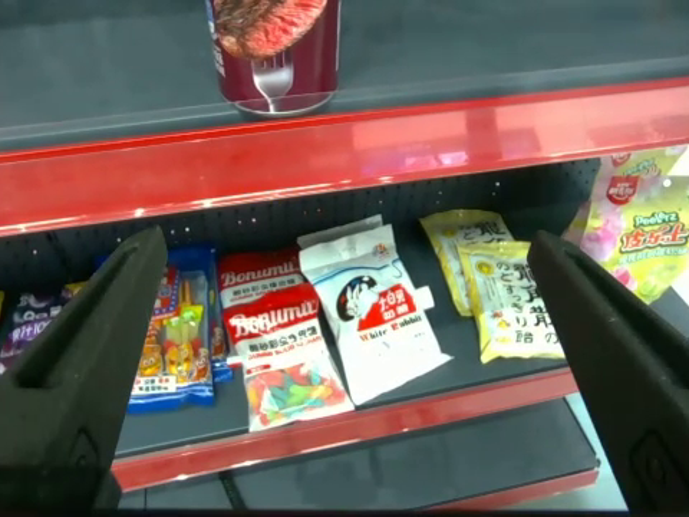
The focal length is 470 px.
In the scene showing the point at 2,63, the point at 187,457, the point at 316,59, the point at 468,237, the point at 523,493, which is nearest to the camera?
the point at 316,59

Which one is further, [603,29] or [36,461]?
[603,29]

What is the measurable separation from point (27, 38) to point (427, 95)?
0.847 feet

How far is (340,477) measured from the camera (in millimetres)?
883

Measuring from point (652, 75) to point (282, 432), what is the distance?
485mm

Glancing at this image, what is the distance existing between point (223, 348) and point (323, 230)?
0.782 feet

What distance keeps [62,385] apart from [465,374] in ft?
1.92

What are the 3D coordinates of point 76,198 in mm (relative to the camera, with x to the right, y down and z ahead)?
(-132, -29, 222)

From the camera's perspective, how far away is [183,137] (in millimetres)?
223

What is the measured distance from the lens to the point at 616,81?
0.27 m

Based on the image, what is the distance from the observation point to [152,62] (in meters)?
0.27

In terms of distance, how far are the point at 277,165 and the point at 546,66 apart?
0.17 metres

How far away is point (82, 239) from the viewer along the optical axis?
0.64 m

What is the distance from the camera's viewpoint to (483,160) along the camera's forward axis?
0.26m

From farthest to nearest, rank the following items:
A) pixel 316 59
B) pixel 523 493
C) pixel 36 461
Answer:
pixel 523 493
pixel 316 59
pixel 36 461

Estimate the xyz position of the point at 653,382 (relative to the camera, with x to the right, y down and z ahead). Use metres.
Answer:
(0.055, 0.022, 0.085)

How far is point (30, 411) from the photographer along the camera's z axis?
69mm

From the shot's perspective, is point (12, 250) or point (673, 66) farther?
point (12, 250)

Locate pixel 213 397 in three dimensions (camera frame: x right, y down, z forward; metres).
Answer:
(-0.160, 0.169, 0.555)

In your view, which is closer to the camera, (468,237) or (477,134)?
(477,134)

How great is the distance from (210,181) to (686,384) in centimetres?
20.5

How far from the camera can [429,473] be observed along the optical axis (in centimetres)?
91.0

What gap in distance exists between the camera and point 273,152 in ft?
0.77
